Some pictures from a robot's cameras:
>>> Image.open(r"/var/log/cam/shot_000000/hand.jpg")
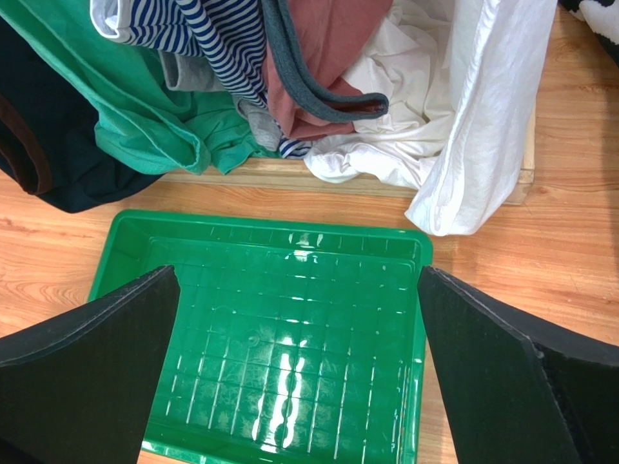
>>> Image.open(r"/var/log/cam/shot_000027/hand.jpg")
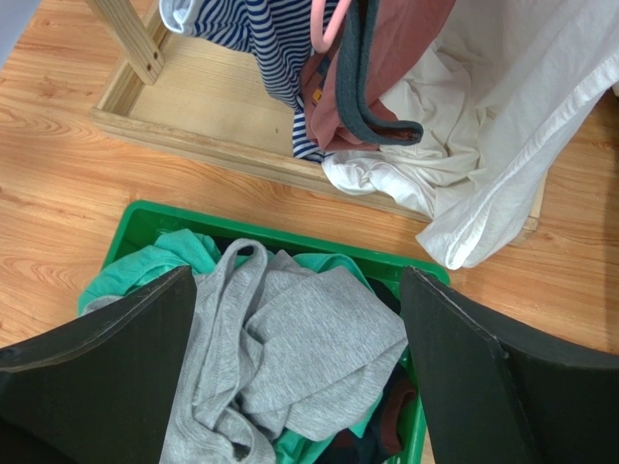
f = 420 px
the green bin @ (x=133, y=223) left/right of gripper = left
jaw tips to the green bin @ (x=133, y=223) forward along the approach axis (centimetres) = 23.4
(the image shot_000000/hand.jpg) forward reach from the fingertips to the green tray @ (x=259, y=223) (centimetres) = 21.3
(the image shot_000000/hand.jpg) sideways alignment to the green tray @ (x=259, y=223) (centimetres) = left: 4.2
